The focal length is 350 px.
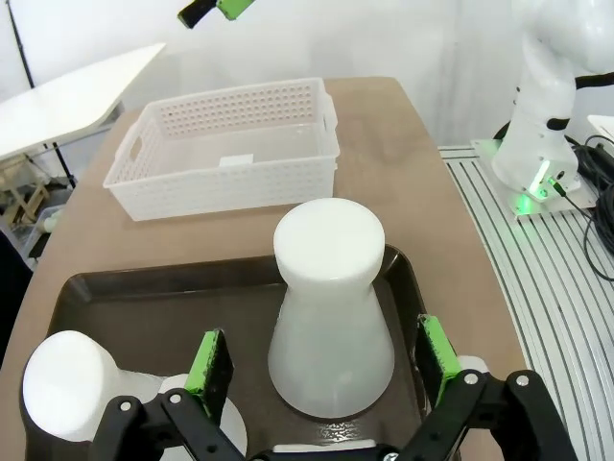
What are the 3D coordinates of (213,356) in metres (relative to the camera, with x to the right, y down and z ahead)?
(-0.035, 0.046, 0.123)

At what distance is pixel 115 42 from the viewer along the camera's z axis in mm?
1080

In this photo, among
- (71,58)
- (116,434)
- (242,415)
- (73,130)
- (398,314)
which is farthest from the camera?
(71,58)

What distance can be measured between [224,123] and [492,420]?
544mm

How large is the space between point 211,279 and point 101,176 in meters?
0.331

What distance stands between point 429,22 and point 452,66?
239 millimetres

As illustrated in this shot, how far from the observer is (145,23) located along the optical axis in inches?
41.24

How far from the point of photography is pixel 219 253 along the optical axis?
38.3 centimetres

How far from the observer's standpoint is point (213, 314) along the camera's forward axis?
13.01 inches

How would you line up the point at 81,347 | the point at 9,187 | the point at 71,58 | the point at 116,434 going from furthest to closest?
the point at 9,187, the point at 71,58, the point at 81,347, the point at 116,434

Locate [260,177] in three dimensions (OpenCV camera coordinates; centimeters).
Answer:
(-5.2, -6.5, 38.6)

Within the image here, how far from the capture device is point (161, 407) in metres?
0.095

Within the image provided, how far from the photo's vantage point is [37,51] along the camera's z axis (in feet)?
3.338

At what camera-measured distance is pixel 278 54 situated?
1.231 m

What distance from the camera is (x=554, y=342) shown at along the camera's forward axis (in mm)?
429

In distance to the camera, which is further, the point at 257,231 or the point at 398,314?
the point at 257,231

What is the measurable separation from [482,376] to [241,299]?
27.7 centimetres

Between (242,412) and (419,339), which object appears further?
(242,412)

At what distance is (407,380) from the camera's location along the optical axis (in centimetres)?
27.5

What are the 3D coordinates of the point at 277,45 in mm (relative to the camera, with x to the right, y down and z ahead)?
(-112, -731, 1204)

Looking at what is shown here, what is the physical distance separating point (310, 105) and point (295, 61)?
2.896ft

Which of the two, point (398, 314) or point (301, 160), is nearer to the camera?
point (398, 314)

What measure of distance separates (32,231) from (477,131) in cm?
240.6
